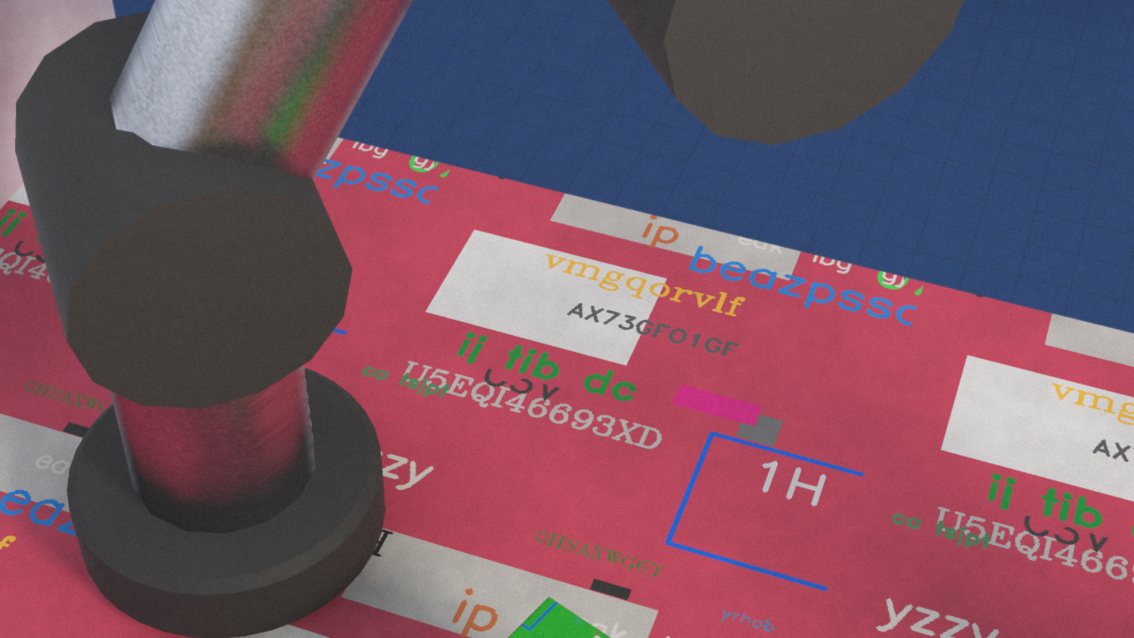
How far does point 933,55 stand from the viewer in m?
1.975

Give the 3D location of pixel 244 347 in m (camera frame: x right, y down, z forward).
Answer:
(-0.105, 0.009, 0.582)

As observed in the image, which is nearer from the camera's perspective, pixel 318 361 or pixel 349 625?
pixel 349 625

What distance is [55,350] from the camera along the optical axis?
0.777 metres

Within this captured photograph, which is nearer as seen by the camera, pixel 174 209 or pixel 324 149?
pixel 174 209

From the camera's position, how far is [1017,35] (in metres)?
2.005

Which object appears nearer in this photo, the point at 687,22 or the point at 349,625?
the point at 687,22

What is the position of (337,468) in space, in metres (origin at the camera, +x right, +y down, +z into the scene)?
(-0.088, 0.057, 0.686)

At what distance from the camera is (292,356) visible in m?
0.593

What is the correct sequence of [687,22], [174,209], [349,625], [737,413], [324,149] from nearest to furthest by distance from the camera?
[687,22]
[174,209]
[324,149]
[349,625]
[737,413]

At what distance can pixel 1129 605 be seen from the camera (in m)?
0.689

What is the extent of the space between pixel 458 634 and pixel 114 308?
0.655ft

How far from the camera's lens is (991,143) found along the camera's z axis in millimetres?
1868

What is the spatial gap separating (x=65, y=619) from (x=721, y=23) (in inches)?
14.49

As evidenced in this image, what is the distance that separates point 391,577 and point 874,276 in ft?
0.887

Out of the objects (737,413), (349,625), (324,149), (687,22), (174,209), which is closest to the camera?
(687,22)

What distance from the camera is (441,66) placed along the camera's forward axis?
1.948m

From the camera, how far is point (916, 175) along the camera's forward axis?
1.828m

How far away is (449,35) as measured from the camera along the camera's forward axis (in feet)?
6.525

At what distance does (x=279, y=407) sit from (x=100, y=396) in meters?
0.154

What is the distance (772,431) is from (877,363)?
0.063 metres

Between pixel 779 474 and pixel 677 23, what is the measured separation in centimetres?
31.7

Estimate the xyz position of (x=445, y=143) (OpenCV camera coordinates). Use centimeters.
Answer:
(-12.6, -18.1, 185.3)
